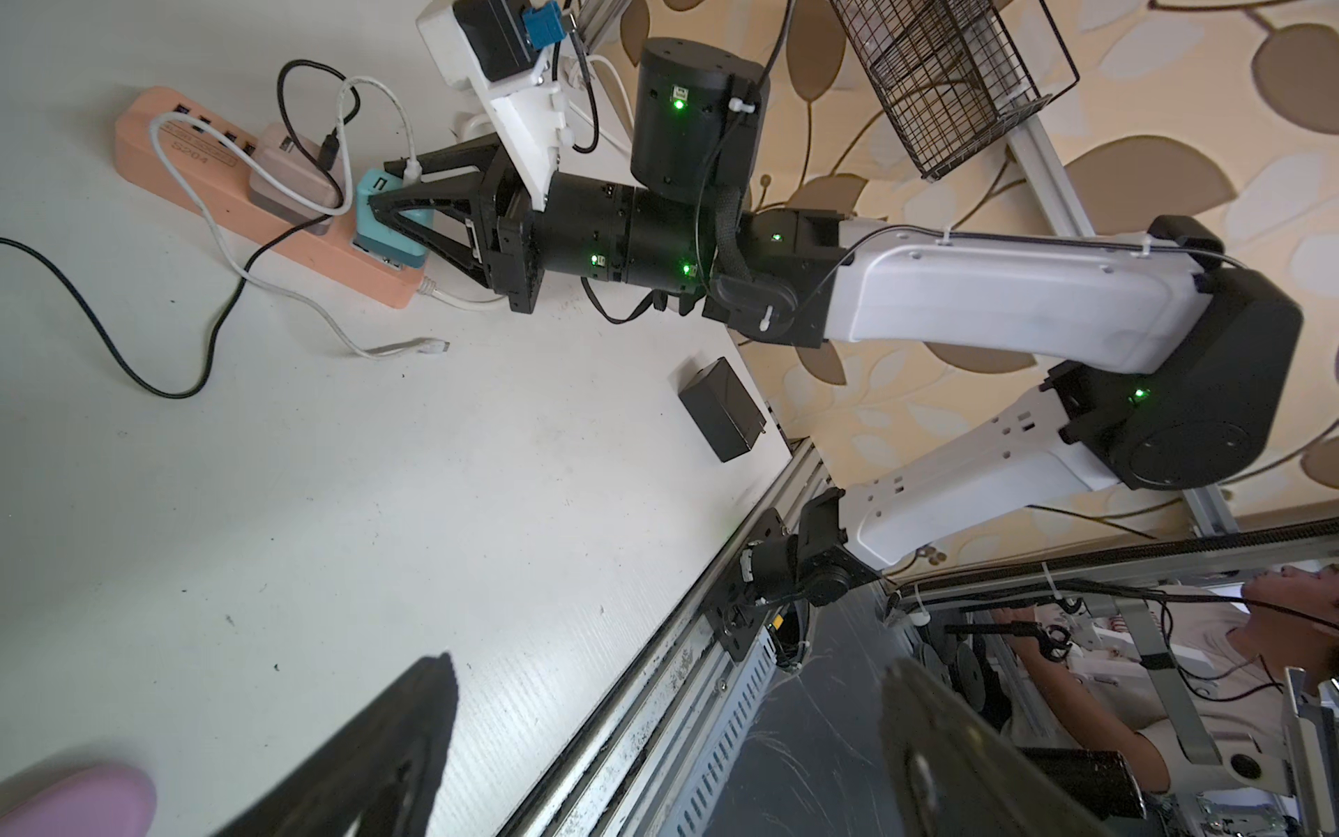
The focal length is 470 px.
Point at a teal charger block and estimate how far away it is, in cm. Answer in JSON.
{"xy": [379, 239], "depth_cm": 31.8}
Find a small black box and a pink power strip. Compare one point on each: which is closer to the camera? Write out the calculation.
Small black box: pixel (718, 402), depth: about 54.9 cm
Pink power strip: pixel (206, 164), depth: about 27.3 cm
Comparison: 27.3 < 54.9
Closer: pink power strip
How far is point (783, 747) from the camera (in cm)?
48.0
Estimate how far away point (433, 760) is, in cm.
8.7
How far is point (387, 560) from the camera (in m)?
0.29
